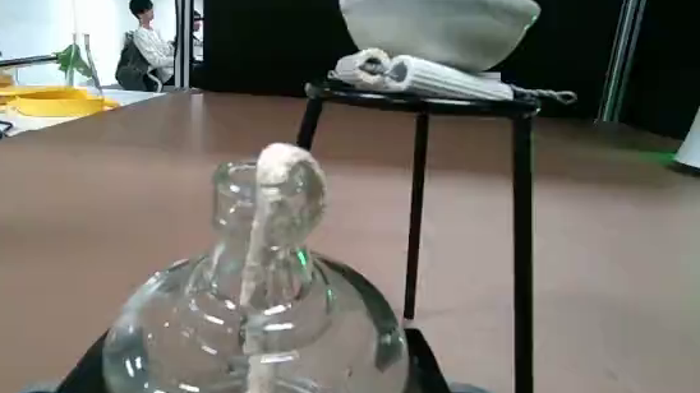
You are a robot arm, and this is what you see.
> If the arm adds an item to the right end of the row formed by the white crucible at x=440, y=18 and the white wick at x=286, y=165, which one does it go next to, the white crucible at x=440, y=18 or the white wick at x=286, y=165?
The white crucible
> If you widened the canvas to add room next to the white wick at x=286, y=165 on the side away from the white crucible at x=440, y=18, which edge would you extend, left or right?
Left
